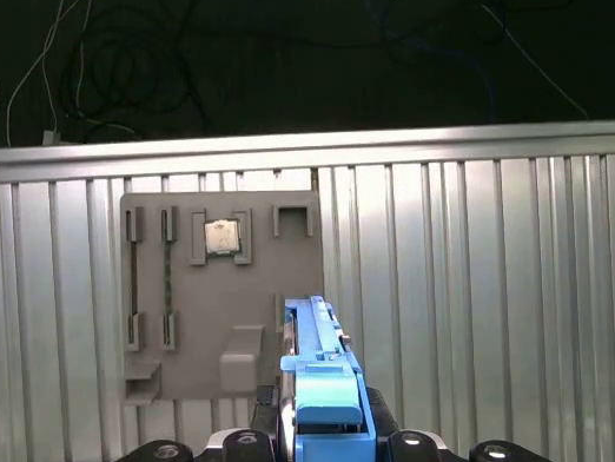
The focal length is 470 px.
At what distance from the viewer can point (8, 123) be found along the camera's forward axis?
1.28m

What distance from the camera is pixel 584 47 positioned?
53.18 inches

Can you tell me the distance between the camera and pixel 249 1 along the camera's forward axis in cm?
128.5

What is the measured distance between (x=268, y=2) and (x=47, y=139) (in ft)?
2.35

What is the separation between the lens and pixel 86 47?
1278mm

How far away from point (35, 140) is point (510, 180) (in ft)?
4.18

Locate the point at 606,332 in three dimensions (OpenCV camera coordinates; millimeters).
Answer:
(331, 113, 521)

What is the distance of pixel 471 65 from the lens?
1.33m

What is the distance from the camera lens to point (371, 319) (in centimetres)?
50.6

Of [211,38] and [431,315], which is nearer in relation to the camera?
[431,315]

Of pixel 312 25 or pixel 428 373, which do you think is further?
pixel 312 25

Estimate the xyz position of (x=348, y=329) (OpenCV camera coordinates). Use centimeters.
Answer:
(4.4, 10.6, 50.5)

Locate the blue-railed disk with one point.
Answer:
[319,361]

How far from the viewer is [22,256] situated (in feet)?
1.59

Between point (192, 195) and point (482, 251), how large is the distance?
1.040 ft

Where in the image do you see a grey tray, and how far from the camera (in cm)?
[217, 291], 48.7 cm

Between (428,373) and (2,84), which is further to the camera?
(2,84)

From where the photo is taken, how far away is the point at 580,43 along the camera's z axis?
1.35 m

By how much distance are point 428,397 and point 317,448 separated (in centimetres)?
43.1
